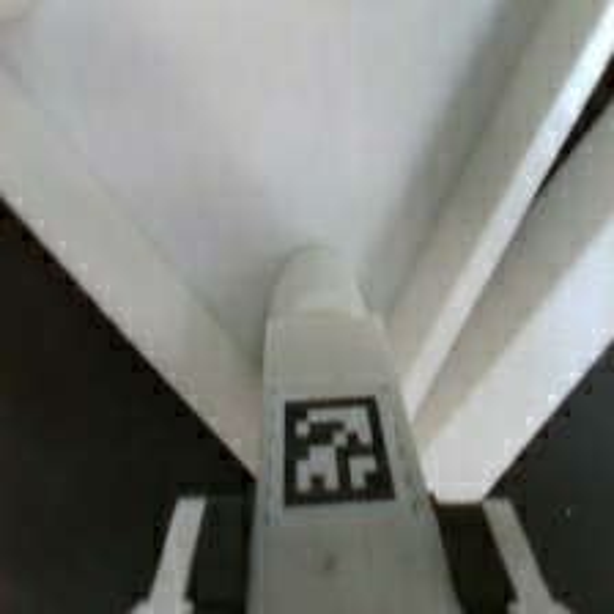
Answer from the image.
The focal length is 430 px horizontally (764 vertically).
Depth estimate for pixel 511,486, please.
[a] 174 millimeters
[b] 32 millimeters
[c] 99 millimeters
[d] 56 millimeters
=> [a]
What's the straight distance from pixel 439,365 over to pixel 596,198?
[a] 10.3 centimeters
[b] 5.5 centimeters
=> [b]
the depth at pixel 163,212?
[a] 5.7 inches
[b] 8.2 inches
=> [a]
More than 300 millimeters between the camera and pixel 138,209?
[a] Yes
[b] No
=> [b]
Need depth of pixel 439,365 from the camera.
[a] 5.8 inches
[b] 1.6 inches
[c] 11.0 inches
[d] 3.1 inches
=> [a]
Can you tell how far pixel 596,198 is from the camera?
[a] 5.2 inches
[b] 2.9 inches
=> [a]
